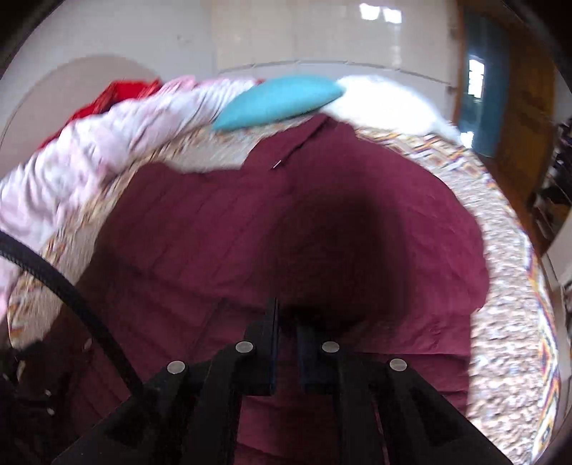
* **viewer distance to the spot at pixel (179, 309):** 20.5 cm
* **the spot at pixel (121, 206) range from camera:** 31.2 cm
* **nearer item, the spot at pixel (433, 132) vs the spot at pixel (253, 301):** the spot at pixel (253, 301)
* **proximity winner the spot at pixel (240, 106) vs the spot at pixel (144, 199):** the spot at pixel (144, 199)
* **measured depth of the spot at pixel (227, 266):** 24.2 cm
